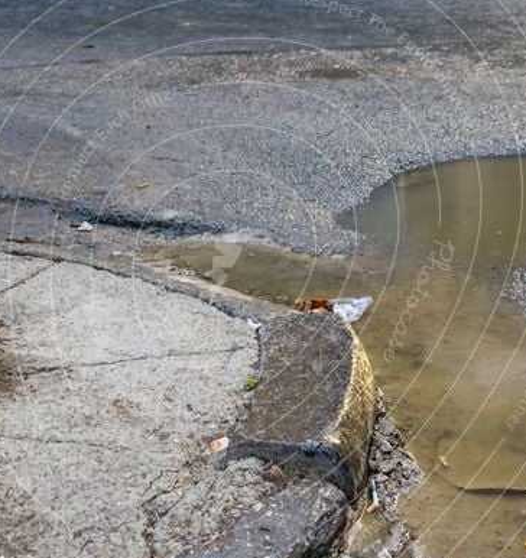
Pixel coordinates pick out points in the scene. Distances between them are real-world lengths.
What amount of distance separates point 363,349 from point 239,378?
372 mm

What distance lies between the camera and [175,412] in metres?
3.20

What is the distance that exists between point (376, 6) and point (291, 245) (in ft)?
11.2

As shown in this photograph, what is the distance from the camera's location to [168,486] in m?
2.93

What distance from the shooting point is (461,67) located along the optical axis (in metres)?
6.28

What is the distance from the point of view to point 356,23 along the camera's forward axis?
7.26 metres

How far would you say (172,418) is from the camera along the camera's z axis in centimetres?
318

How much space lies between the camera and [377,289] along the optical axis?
4.23m

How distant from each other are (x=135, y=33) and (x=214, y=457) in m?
4.61

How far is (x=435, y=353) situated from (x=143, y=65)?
10.6 ft

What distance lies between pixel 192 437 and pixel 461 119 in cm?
282

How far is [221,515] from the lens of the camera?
2839 mm

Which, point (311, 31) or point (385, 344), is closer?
point (385, 344)

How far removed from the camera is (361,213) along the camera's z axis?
15.7 feet

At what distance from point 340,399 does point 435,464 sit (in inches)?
11.6

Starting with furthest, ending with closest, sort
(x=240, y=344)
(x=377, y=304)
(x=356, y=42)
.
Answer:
(x=356, y=42) > (x=377, y=304) > (x=240, y=344)

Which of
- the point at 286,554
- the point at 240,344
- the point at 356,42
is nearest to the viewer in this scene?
the point at 286,554

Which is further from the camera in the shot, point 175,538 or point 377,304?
point 377,304

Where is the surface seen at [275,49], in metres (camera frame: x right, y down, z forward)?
(0.06, -1.09, 6.77)

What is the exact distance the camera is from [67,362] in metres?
3.42

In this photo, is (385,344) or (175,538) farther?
(385,344)

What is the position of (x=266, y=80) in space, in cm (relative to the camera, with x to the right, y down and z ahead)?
(2, -88, 627)

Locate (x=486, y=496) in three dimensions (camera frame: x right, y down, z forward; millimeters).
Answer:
(495, 483, 3150)
